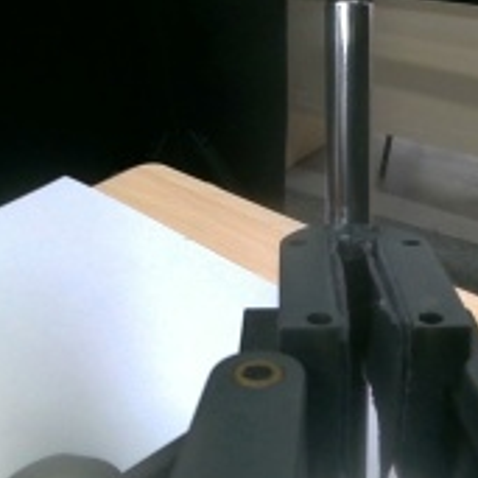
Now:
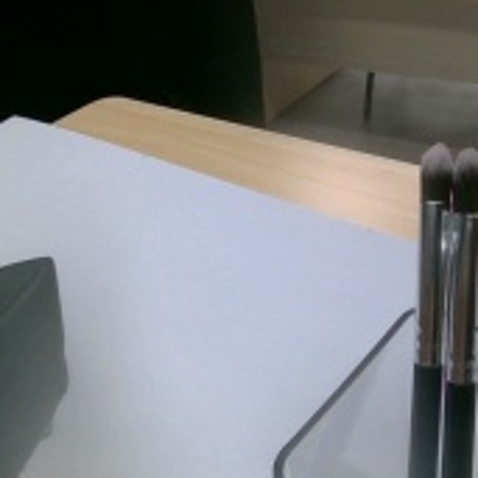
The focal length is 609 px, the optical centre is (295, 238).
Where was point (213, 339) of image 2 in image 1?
hidden
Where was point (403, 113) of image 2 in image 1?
[417, 175]
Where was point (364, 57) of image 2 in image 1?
[386, 121]
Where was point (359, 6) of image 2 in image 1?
[386, 74]
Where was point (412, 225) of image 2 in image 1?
hidden
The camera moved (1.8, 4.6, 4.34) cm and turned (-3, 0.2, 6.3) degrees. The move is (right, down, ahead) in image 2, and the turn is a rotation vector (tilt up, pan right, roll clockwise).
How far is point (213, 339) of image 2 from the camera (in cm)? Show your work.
In image 1: hidden, so can't triangulate
Estimated depth ~ 29.7 cm
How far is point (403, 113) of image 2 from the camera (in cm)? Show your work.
In image 1: (417, 175)
Lens distortion: small
Corrected for the turn = (417, 175) rotated by (3, -0.2, -6.3) degrees = (406, 130)
Shift in y = 130 - 113 = 17 px
Pixels from centre = 130 - 238 = -108 px
Depth = (focal length * move down - pixels from centre * move ahead) / shift = (609 * 4.6 - (-108) * 4.34) / 17 = (2801.4 - (-468.72)) / 17 = 3270.12 / 17 = 192.4 cm
